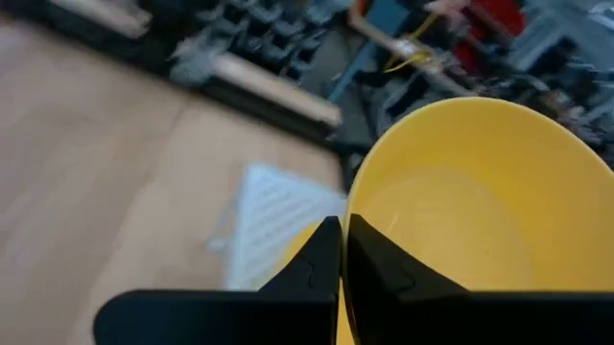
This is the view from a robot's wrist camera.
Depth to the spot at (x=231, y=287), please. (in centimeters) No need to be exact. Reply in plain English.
20 centimetres or so.
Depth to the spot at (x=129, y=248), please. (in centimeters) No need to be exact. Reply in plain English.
31 centimetres or so.
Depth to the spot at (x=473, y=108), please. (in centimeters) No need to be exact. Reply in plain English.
13 centimetres or so.
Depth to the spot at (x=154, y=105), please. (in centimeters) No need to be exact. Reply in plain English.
46 centimetres or so.
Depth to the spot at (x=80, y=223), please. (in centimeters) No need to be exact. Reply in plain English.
30 centimetres or so.
